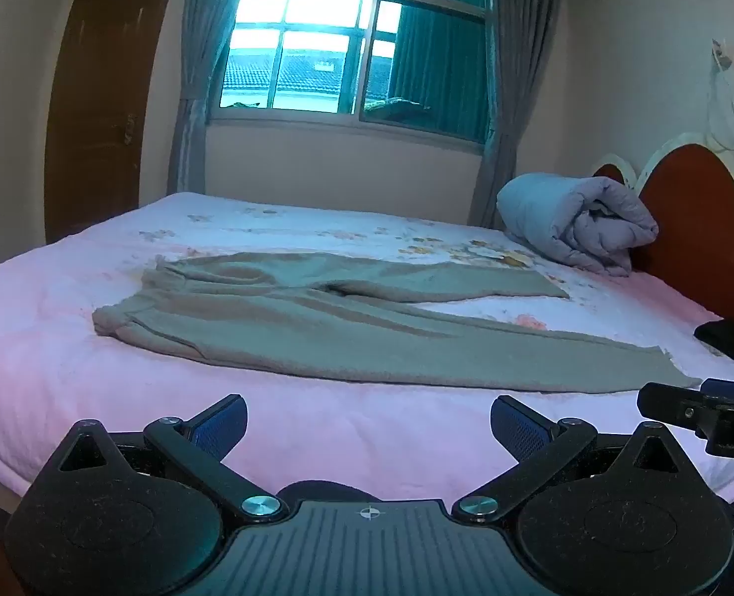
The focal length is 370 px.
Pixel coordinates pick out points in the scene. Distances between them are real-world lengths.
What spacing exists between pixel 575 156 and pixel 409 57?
1.120m

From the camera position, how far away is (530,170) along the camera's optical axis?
1984mm

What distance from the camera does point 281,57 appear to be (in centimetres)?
176.2

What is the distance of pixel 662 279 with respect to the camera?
3.546 ft

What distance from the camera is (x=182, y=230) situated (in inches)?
34.93

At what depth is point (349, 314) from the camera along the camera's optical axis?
0.499 m

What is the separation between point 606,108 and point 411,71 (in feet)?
3.694

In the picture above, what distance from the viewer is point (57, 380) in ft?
0.884

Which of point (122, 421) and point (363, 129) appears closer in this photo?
point (122, 421)

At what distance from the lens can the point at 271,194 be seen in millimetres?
1893

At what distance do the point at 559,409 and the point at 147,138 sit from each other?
7.267 feet

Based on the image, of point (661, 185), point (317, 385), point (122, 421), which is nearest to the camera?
point (122, 421)

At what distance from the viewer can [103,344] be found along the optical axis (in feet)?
1.131

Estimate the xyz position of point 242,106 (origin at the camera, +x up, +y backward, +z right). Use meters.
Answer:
(1.089, -1.811, -0.698)

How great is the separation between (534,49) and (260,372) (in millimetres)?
2316

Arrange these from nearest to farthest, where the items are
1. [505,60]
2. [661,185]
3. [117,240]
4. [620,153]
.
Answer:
[117,240]
[661,185]
[620,153]
[505,60]

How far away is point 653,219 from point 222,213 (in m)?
1.549

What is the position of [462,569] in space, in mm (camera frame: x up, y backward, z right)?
(-43, -45, 15)

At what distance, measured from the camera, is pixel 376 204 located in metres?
1.978

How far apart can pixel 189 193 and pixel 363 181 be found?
92.3cm

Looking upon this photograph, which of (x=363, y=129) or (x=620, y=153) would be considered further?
(x=363, y=129)

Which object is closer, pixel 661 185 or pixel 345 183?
pixel 661 185

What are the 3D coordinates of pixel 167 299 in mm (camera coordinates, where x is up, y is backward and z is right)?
(-1, -455, -273)
